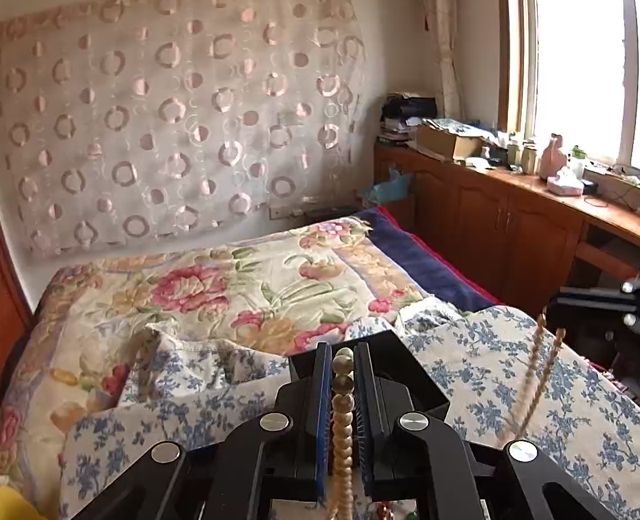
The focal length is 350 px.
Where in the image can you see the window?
(624,60)

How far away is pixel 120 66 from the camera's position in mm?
1491

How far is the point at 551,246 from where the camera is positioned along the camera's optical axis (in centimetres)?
124.4

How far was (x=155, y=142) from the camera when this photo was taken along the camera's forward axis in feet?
5.775

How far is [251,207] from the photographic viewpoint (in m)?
2.165

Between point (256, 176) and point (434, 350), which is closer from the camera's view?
point (434, 350)

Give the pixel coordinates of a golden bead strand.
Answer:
(546, 377)

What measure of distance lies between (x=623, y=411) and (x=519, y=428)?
0.171 m

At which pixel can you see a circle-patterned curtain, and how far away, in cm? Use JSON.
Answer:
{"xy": [172, 129], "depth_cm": 177.4}

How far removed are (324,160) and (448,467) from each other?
2235mm

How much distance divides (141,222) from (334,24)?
66.38 inches

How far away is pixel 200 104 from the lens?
177.9cm

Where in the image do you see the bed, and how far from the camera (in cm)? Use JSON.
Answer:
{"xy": [590, 426], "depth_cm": 29.3}

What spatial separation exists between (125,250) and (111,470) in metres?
1.923

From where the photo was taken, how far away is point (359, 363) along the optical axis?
0.108 m

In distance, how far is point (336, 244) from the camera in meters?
1.411

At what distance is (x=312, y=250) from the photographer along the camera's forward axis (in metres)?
1.368

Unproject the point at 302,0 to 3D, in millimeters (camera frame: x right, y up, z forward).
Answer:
(-133, 1565, 1700)

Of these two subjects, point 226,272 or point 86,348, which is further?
point 226,272

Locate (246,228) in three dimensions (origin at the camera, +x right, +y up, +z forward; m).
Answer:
(-0.473, 0.202, 2.208)

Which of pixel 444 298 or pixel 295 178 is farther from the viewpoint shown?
pixel 295 178
